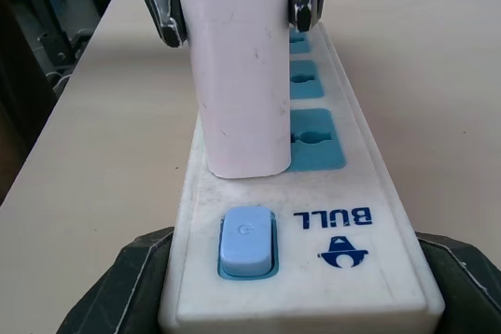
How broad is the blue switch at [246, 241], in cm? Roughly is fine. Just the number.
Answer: 1
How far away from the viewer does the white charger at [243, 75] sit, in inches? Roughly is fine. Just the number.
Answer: 3
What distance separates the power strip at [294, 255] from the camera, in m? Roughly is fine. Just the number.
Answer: 0.08
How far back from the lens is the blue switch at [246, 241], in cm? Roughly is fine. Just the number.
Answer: 8
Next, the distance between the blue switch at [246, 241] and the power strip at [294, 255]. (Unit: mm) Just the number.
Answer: 11
